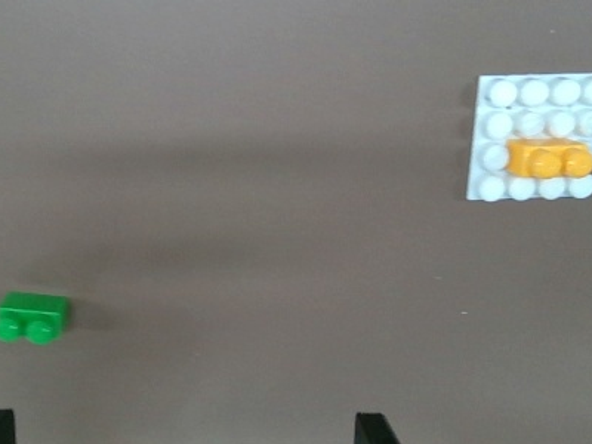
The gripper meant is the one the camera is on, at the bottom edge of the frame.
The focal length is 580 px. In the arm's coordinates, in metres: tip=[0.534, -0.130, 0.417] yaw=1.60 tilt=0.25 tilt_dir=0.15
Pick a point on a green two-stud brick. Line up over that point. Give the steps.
Green two-stud brick: pixel (30, 315)
Where the gripper would land: (198, 130)
Error right in the image ≈ -0.173 m
Error up in the image ≈ -0.171 m
Image right, in the arm's axes = (cos(yaw), sin(yaw)) = (cos(1.60), sin(1.60)) = (-0.029, 1.000)
Image up, in the arm's axes = (-sin(yaw), cos(yaw)) = (-1.000, -0.029)
Move = error right × image right + error up × image up = -0.173 × (-0.029, 1.000) + (-0.171) × (-1.000, -0.029) = (0.176, -0.168) m
New position = tip + move = (0.534, -0.130) + (0.176, -0.168) = (0.710, -0.298) m
Distance to move = √(0.176² + (-0.168)²) = 0.243 m
Lined up to begin with (within 0.02 m)? 0.243 ≥ 0.02, so no
